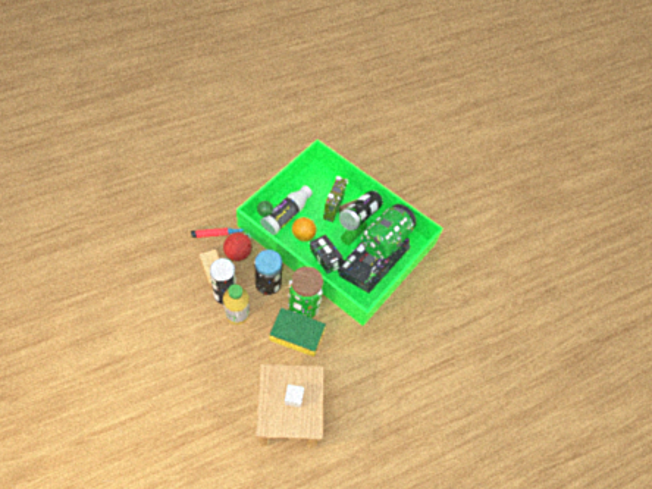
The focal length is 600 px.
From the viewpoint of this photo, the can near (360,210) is 1.42 m away.
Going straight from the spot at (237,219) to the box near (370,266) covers 0.35 m.
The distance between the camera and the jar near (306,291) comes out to 1.28 m.
